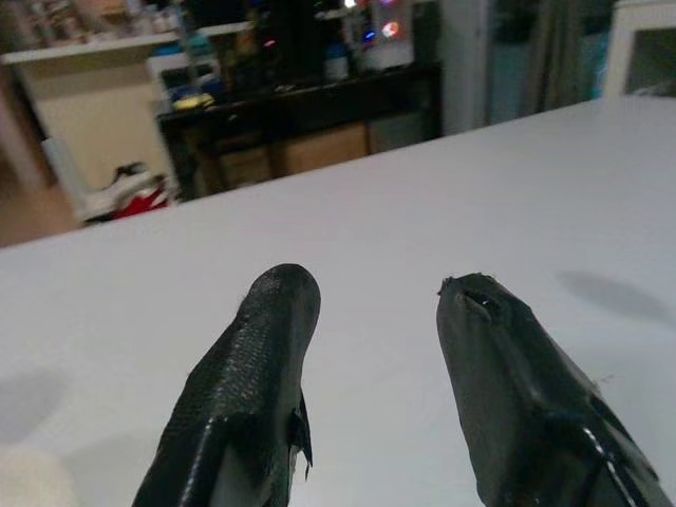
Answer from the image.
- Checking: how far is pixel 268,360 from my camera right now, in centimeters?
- Estimated at 6.6 cm.
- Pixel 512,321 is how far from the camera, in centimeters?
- The depth is 7.2 cm.
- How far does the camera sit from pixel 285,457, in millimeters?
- Maybe 69 mm.
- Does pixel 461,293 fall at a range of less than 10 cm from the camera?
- Yep
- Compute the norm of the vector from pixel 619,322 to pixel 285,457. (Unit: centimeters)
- 33.7 cm or so.
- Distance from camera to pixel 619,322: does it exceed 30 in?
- Nope
